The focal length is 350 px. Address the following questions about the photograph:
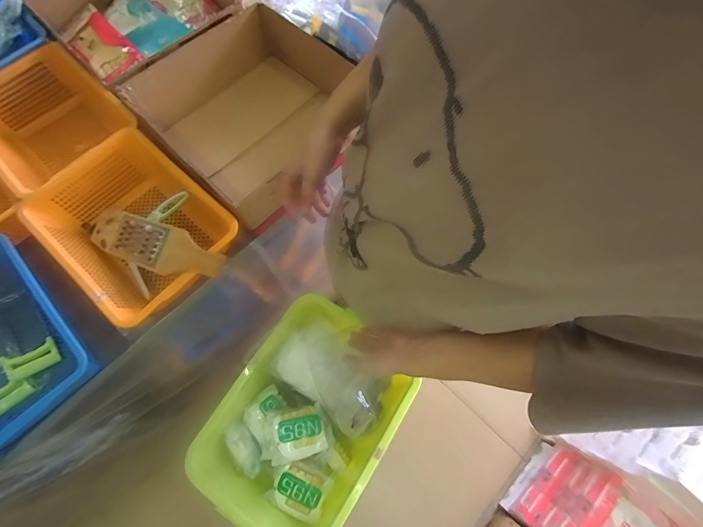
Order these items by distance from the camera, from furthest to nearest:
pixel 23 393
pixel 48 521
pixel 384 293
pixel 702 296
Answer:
pixel 48 521 → pixel 23 393 → pixel 384 293 → pixel 702 296

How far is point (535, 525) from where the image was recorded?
1029 millimetres

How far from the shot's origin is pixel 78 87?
0.90 metres

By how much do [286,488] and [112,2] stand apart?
1.35 metres

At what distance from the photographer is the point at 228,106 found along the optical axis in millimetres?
894

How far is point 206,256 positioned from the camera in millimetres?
638

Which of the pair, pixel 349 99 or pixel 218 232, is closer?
pixel 349 99

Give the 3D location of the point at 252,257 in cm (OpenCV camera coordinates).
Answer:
(-23.4, -1.5, 83.1)

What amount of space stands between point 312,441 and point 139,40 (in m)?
1.14

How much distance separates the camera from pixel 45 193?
708mm

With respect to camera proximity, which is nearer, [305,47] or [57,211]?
[57,211]

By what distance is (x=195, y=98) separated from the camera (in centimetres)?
87.2

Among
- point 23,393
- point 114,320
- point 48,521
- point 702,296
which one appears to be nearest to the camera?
point 702,296

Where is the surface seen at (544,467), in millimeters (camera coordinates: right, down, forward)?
(643, 681, 1175)

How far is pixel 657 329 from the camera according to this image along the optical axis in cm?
23.0

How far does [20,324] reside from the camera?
0.75m

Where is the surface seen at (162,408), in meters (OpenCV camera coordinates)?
(-0.541, 0.416, 1.012)

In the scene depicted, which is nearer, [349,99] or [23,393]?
[349,99]

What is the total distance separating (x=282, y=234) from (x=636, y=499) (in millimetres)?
1146

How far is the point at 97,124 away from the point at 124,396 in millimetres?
725

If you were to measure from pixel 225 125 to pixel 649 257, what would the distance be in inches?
35.82

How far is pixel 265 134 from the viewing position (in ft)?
2.94

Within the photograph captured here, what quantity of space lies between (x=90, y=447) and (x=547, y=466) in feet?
4.37
